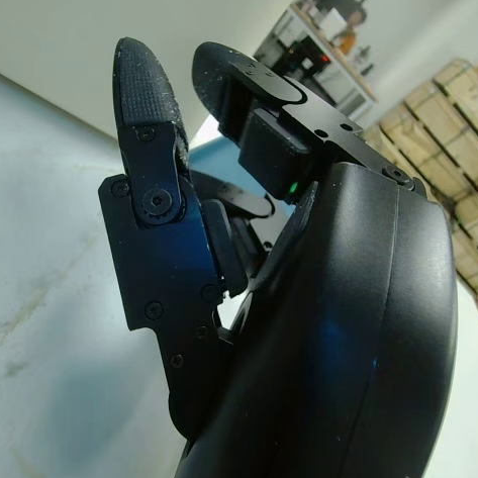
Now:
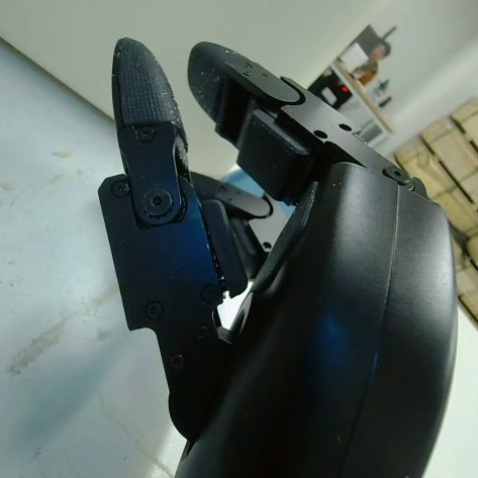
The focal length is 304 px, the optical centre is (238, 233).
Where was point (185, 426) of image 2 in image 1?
on the gripper
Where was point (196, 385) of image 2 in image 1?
on the gripper
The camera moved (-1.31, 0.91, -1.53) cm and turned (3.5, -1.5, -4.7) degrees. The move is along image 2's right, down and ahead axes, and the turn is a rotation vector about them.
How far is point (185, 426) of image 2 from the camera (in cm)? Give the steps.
Match in image 1: it moves with the camera, so can't triangulate
Estimated depth: about 7.0 cm
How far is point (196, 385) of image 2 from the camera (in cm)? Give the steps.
Match in image 1: it moves with the camera, so can't triangulate
Estimated depth: about 7.1 cm
